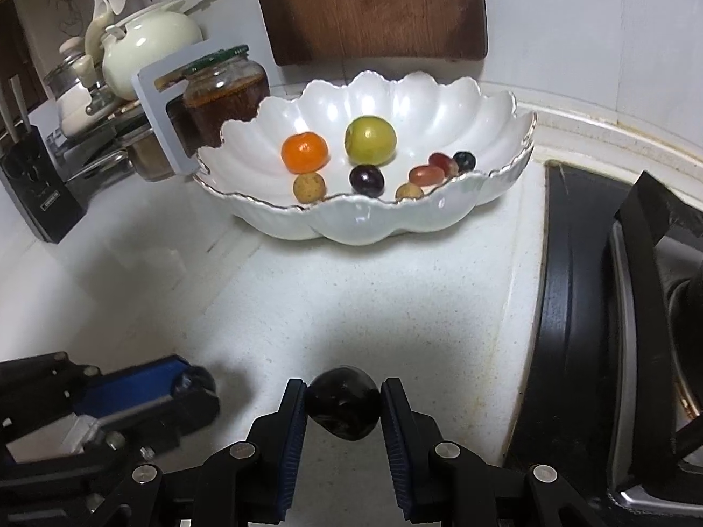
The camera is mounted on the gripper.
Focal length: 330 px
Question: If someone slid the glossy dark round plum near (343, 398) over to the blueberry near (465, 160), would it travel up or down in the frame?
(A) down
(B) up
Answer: (B) up

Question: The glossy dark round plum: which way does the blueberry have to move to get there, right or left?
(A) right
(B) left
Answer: (B) left

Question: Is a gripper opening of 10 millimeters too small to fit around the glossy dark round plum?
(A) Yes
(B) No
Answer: (A) Yes

